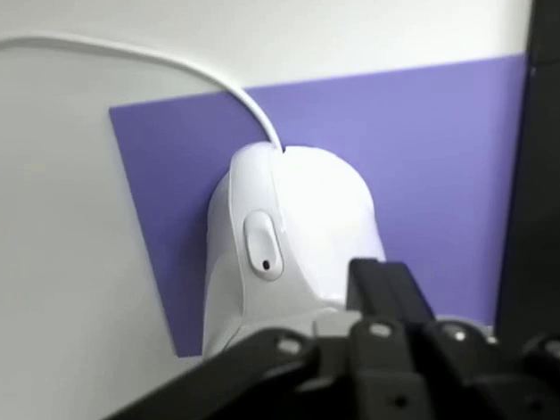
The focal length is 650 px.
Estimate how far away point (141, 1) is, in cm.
44.3
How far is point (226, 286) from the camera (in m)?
0.40
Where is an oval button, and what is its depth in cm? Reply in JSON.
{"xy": [263, 245], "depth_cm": 34.9}
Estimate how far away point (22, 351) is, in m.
0.62
